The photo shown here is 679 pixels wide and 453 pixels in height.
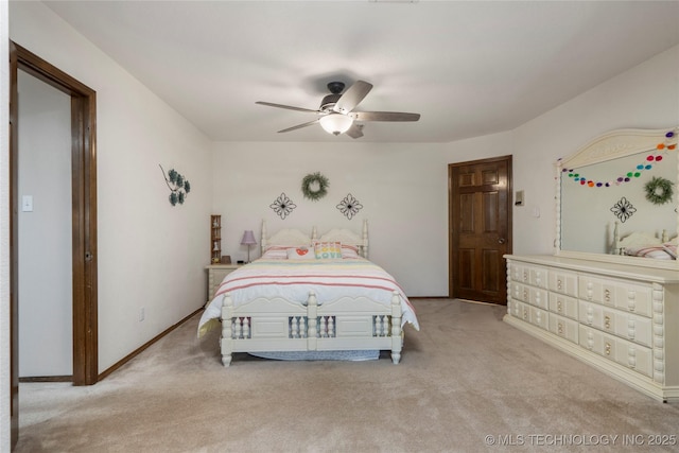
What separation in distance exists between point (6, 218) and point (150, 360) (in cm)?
236

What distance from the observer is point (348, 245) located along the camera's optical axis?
489 cm

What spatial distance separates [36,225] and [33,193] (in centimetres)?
23

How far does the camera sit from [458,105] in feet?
11.9

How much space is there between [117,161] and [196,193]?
1764mm

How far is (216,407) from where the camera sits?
6.75ft

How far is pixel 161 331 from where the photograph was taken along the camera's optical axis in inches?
134

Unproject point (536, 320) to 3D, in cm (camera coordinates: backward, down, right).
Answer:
(-337, 98, 204)

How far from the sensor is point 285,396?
2.21 meters

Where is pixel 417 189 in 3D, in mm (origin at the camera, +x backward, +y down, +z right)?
(-5258, -601, 1263)

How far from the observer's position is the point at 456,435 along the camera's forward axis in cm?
177

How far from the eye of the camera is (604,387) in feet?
7.55

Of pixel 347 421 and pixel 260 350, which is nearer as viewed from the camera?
pixel 347 421

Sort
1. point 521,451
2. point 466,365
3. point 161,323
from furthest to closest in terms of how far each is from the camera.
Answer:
point 161,323
point 466,365
point 521,451

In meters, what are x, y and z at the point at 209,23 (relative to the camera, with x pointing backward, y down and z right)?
(-2.15, -1.34, -0.86)

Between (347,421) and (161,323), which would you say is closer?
(347,421)

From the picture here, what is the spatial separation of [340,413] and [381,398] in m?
0.33

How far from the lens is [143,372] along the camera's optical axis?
2.55m

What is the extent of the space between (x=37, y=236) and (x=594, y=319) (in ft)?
14.3

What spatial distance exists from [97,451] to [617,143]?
4.38 metres

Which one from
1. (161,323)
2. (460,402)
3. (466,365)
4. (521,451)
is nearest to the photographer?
(521,451)

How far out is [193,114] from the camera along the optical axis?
3883 mm
